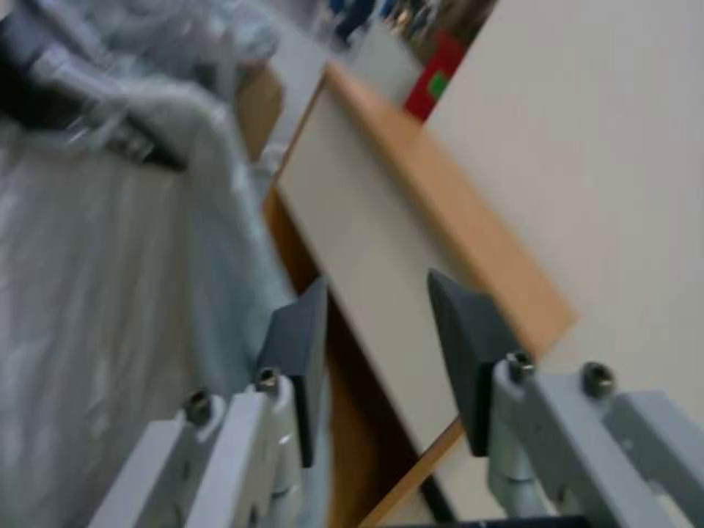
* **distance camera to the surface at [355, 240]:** 0.495 meters.
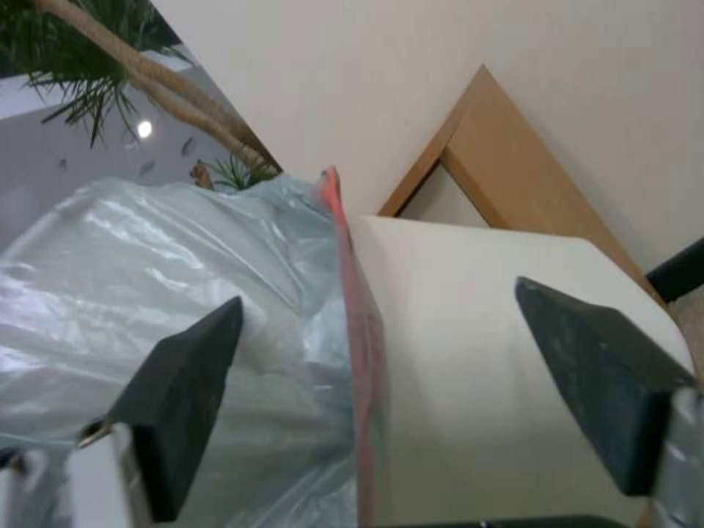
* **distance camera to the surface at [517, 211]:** 0.354 meters.
